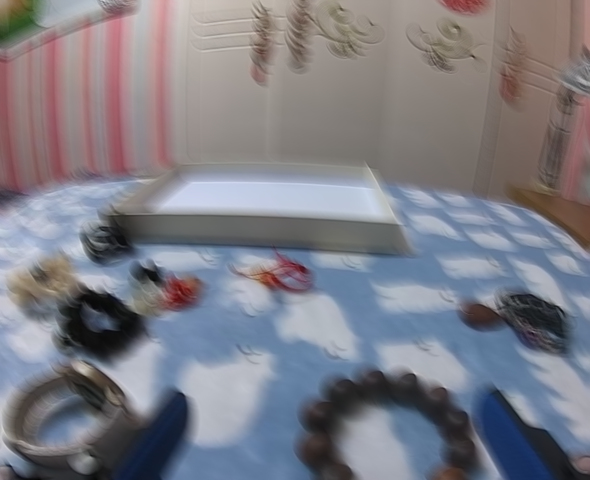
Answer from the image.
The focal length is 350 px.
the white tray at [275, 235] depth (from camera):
35 centimeters
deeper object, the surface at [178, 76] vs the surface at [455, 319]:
The surface at [178, 76]
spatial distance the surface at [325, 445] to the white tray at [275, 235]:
24 centimeters
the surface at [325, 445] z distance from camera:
14 centimeters
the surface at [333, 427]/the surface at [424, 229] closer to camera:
The surface at [333, 427]
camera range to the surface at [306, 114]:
119 centimeters
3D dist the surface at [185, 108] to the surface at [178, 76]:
14 centimeters
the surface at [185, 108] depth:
121 centimeters
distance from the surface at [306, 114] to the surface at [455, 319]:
108 centimeters
